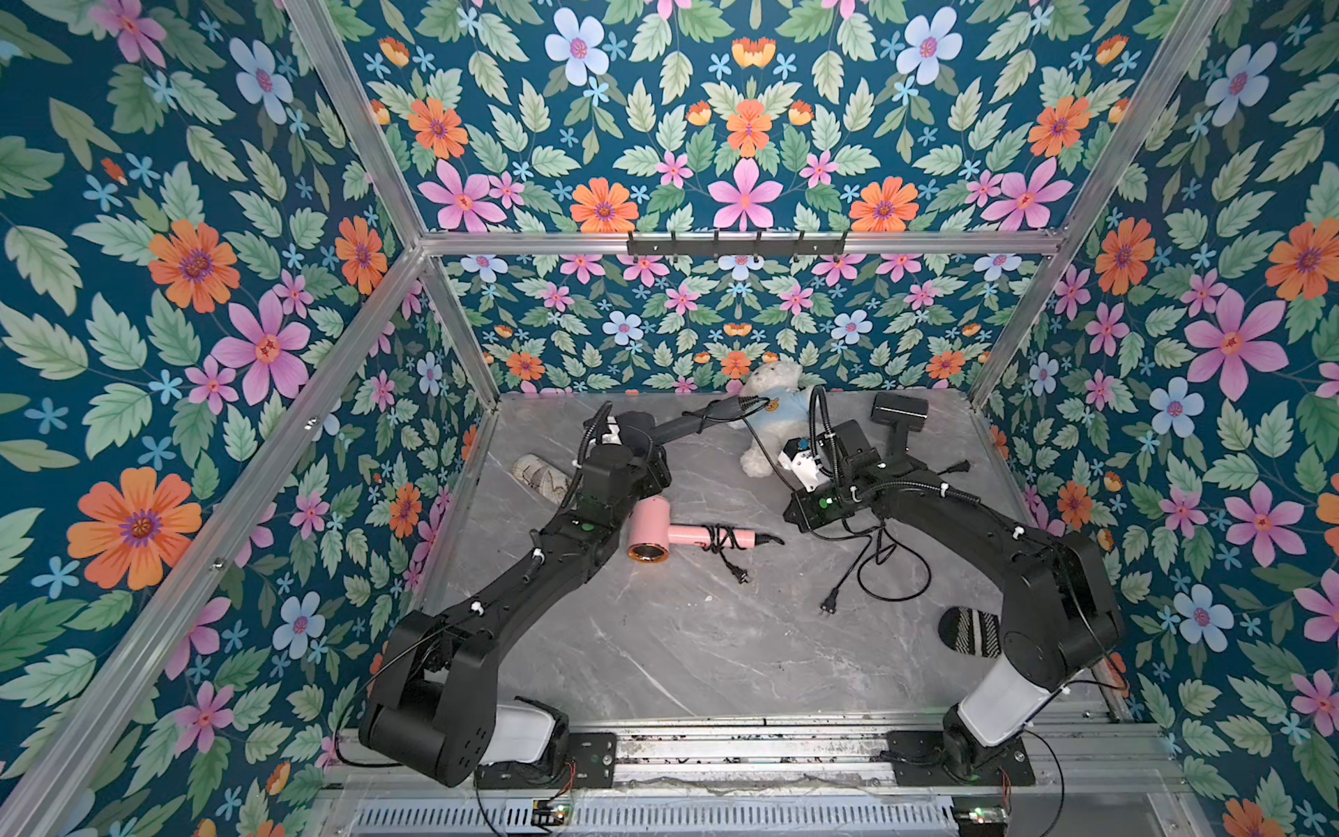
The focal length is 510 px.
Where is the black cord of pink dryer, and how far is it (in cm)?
(722, 536), 93.9 cm
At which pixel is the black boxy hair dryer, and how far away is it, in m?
(905, 413), 1.122 m
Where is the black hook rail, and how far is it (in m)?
(754, 247), 0.940 m
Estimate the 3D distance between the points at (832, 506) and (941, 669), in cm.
34.7
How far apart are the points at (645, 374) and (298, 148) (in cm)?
70.5
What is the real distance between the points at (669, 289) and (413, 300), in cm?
48.9
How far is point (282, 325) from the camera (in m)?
0.68
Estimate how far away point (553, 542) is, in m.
0.60
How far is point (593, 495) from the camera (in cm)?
65.8
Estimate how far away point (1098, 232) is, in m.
0.90
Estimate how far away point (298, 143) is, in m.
0.70
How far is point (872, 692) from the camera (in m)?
0.82
